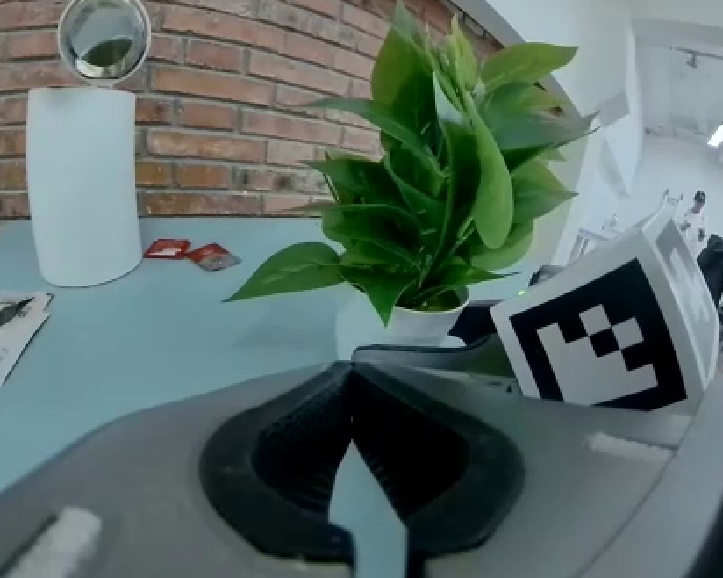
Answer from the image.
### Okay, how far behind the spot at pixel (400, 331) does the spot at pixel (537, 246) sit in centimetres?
122.4 centimeters.

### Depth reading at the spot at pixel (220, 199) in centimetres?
46.6 centimeters.

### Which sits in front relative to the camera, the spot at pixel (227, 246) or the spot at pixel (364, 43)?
The spot at pixel (227, 246).

